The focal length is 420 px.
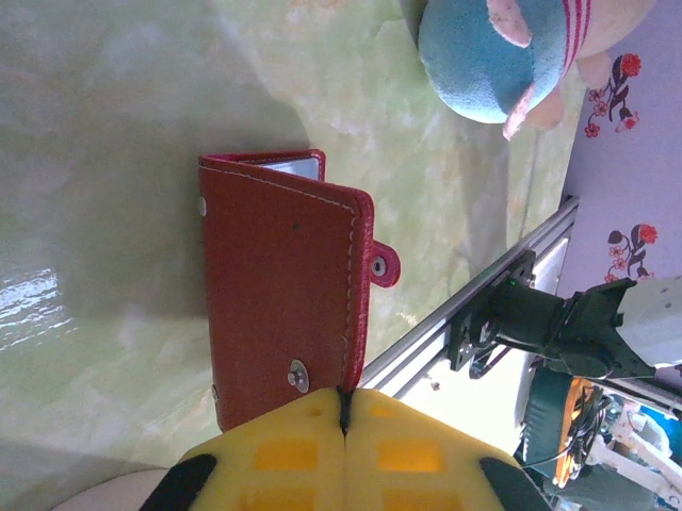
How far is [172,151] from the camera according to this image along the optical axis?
146mm

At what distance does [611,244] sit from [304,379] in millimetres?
715

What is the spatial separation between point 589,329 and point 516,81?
10.54 inches

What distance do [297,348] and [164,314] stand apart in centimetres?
8.4

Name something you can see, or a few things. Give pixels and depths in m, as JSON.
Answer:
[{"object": "snap stud", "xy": [299, 373], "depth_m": 0.103}, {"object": "card holder", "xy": [278, 299], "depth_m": 0.105}]

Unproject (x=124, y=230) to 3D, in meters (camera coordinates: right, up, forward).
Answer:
(-0.074, 0.008, 0.142)

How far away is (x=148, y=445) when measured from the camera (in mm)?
175

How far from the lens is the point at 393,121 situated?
0.24m

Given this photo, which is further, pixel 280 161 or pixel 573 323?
pixel 573 323

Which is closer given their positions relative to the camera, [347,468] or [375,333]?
[347,468]

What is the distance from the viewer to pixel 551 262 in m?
0.65

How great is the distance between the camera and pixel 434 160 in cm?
28.5

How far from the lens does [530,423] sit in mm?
821

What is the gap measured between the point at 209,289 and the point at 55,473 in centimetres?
8.5

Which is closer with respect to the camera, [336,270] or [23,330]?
[336,270]

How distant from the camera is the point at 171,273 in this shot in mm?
160

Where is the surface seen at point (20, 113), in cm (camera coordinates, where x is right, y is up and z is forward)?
(-8.6, 3.8, 11.2)

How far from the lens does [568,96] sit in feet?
1.54
